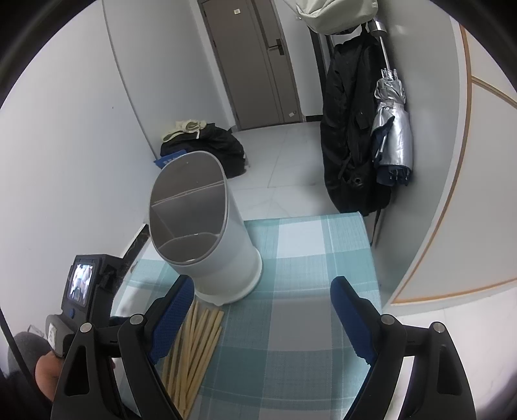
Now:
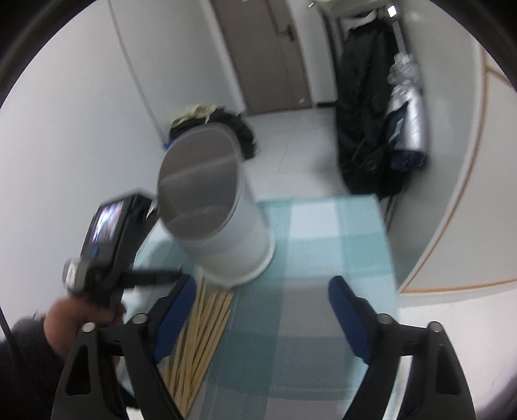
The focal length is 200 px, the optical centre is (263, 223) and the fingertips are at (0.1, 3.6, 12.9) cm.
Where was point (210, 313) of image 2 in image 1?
[202, 330]
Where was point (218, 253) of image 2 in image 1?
[208, 274]
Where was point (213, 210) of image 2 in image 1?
[203, 233]
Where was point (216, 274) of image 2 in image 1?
[207, 293]
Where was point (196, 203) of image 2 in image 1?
[186, 225]
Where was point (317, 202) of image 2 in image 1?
[304, 221]
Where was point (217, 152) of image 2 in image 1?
[206, 176]
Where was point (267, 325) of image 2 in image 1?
[257, 341]
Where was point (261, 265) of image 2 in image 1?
[250, 283]
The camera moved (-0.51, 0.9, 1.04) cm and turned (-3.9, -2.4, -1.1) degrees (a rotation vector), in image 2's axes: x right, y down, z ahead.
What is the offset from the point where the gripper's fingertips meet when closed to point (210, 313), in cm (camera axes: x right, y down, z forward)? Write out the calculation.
Same point in image 1: (202, 330)
Lens distortion: too large to triangulate
Depth by eye ≈ 23.7 cm
Right of the camera ≈ -7.0 cm
Down from the camera ≈ 11.7 cm
Offset = (right, down, depth) - fingertips = (-7.0, 11.7, 23.7) - (0.1, 3.6, 12.9) = (-7.1, 8.1, 10.8) cm
If I closed now, would that point be between the fingertips? no
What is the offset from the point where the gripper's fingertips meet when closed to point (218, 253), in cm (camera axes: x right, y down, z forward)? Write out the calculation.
Same point in image 1: (208, 274)
Lens distortion: small
Corrected for the turn = (208, 274) rotated by (3.9, 2.4, 1.1) degrees = (217, 258)
Disparity in y = 258 - 253 = 5 px, too small to triangulate
Depth by eye ≈ 20.4 cm
Right of the camera ≈ -4.8 cm
Down from the camera ≈ 3.1 cm
Offset = (right, down, depth) - fingertips = (-4.8, 3.1, 20.4) - (0.1, 3.6, 12.9) = (-4.9, -0.5, 7.5) cm
If I closed now, would that point be between the fingertips? no
